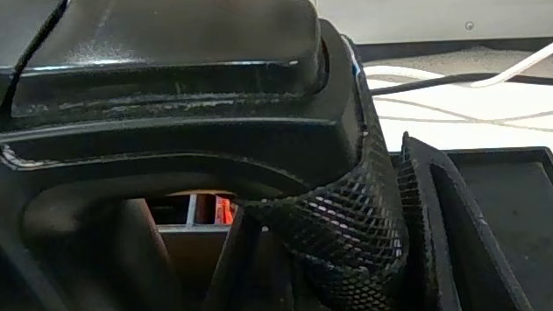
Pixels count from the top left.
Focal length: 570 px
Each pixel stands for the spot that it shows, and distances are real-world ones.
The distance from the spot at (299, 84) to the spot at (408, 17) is 50.6 cm.
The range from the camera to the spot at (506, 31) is 57.0 cm.
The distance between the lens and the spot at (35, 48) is 9.0 cm.
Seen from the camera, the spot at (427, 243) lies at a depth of 10.0 cm.
